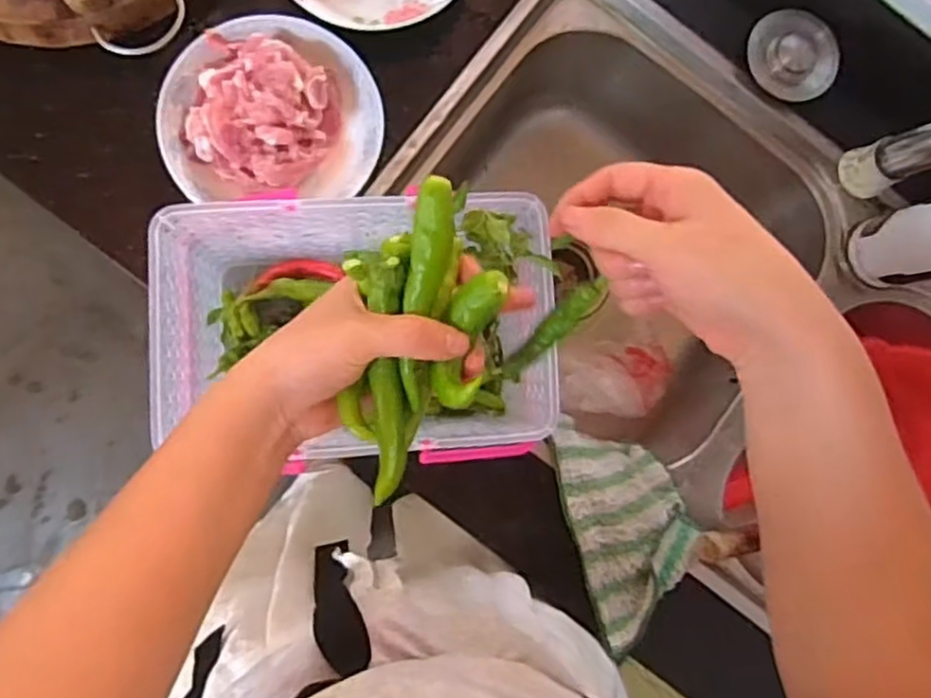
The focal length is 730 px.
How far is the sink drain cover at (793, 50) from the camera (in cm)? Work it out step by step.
Edge pixels: (746, 56), (840, 56)
Physical size ≈ 8.7 cm
Size in pixels = 840 - 746 = 94 px
Distance = focal length * physical size / size in pixels = 730 * 8.7 / 94 = 67.6 cm
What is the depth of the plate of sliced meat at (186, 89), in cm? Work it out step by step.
Edge pixels: (155, 107), (383, 107)
Physical size ≈ 18.5 cm
Size in pixels = 383 - 155 = 228 px
Distance = focal length * physical size / size in pixels = 730 * 18.5 / 228 = 59.2 cm
